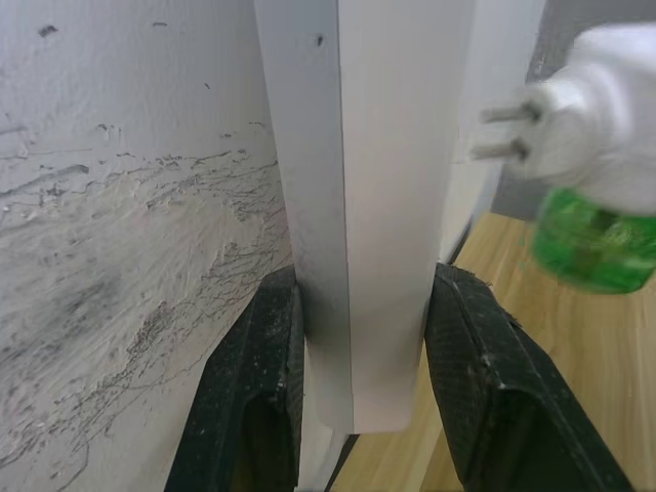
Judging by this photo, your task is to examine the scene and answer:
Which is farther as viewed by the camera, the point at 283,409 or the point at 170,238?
the point at 170,238

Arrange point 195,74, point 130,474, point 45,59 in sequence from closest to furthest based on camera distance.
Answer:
point 45,59, point 195,74, point 130,474

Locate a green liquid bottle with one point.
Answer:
(601, 241)

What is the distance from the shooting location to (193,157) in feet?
0.28

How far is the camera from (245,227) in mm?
109

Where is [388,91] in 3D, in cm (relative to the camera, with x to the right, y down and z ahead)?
(0.9, -2.3, 6.1)

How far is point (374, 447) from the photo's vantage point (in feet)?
0.98

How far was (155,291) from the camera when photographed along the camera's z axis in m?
0.09

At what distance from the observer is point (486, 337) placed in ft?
0.21

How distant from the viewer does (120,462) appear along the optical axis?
10.4 cm

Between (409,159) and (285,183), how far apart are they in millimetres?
22

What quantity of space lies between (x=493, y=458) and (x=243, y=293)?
0.260 feet

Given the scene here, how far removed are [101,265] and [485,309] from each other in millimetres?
74

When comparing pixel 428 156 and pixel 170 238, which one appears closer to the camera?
pixel 428 156

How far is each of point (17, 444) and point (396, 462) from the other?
0.26m

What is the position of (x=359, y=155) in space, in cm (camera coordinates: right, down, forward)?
(0.5, -1.4, 6.6)

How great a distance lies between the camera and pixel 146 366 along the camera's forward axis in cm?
9.9

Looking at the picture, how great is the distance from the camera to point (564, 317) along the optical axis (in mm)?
392
